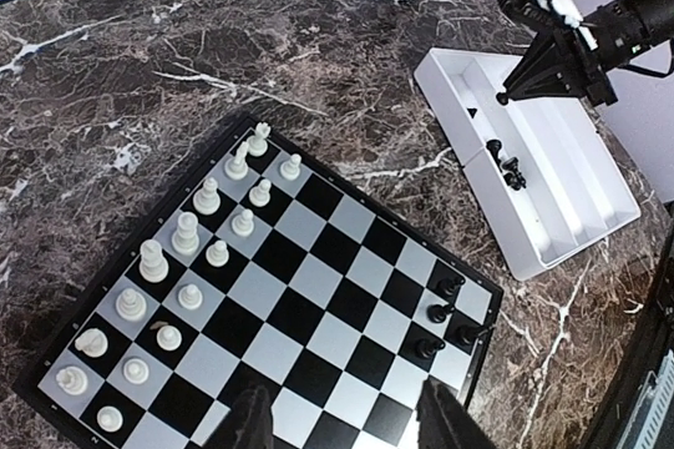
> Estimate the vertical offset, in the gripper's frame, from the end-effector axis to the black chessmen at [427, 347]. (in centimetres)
down by 15.0 cm
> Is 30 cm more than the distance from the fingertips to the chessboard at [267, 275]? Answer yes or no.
yes
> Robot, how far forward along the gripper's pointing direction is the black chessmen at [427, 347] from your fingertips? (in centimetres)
about 16.2 cm
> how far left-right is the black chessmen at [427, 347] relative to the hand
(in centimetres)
right by 6.6 cm
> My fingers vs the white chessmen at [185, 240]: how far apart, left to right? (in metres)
left by 0.102 m
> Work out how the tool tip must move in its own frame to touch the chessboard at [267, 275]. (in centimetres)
left by 5.2 cm, down by 9.3 cm and forward by 17.8 cm
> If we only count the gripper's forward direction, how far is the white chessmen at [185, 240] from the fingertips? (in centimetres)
about 16.3 cm
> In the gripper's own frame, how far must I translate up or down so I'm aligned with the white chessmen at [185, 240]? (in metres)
down by 0.056 m
